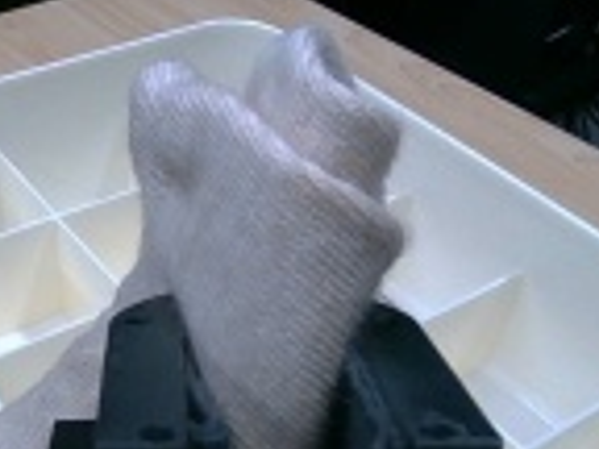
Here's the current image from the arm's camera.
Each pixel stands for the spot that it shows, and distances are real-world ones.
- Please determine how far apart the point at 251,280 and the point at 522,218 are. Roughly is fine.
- 25 centimeters
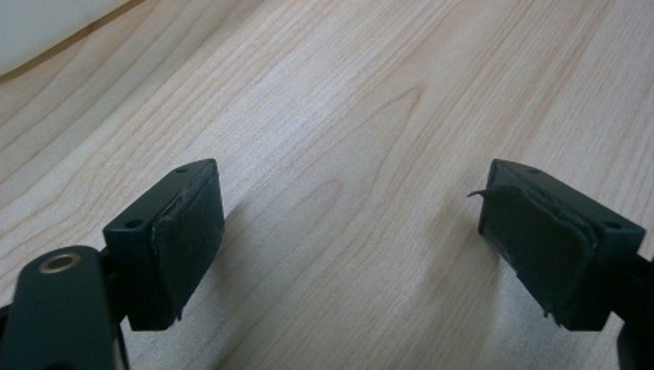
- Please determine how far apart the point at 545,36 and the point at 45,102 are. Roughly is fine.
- 20 centimeters
